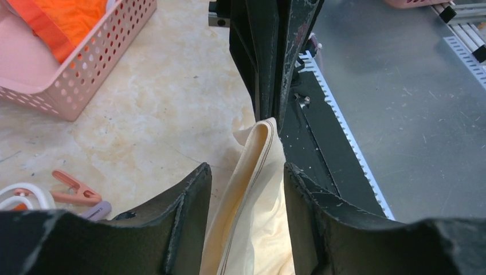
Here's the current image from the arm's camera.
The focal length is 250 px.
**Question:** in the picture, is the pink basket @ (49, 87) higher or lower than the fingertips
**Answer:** Higher.

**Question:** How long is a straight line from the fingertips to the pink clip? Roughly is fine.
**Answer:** About 0.23 m.

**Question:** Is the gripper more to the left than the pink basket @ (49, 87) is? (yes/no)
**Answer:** No.

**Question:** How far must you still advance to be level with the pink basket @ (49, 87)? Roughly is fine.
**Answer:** About 0.13 m.

